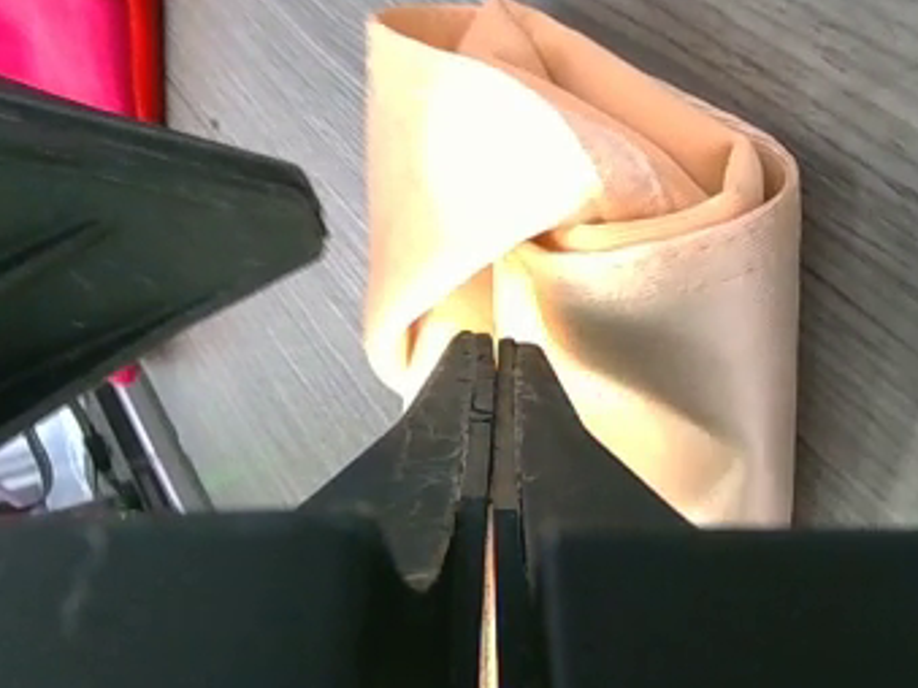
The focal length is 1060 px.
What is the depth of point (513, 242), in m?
0.13
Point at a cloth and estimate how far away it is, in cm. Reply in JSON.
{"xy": [564, 207], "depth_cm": 12.9}
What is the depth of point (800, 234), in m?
0.14
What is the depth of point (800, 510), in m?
0.15
